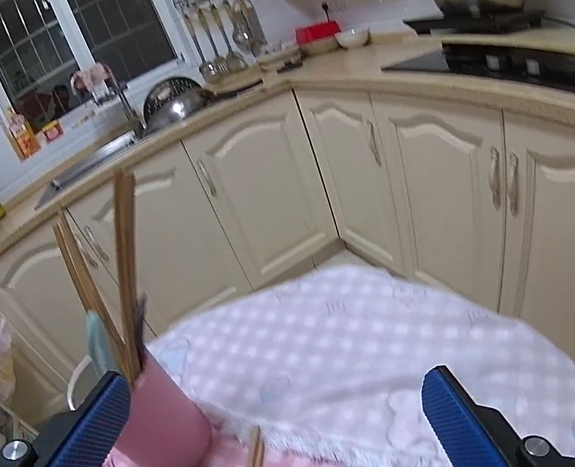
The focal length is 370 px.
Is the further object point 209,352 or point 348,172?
point 348,172

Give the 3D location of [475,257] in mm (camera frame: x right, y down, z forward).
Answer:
(490, 52, 869)

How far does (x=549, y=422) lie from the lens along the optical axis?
197 millimetres

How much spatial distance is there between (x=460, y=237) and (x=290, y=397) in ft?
2.48

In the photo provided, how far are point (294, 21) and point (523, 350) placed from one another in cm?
189.9

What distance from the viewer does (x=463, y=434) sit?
0.08 meters

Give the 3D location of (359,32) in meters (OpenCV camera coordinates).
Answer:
(0.326, -0.913, 1.466)

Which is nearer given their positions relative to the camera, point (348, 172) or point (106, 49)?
point (348, 172)

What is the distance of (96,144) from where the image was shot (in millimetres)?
1483

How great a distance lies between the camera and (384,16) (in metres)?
1.36

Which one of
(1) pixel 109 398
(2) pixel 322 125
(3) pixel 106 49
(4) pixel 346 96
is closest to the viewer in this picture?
(1) pixel 109 398

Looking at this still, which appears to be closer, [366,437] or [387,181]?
[366,437]

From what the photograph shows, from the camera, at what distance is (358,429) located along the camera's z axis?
25.7 centimetres

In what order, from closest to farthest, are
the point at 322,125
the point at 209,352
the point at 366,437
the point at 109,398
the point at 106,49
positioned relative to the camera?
1. the point at 109,398
2. the point at 366,437
3. the point at 209,352
4. the point at 322,125
5. the point at 106,49

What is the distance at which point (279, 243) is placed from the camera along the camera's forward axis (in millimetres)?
1454

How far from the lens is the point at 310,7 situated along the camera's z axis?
1.71 meters

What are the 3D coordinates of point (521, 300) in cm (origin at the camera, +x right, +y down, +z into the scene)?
(57.9, 15.1, 76.4)

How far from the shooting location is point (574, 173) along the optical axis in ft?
1.64

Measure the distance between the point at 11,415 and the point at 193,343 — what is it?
40.44 inches

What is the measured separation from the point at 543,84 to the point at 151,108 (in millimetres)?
1310

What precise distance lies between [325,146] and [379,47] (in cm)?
53.2

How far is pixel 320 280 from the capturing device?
1.382 feet

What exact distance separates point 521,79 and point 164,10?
155.5cm
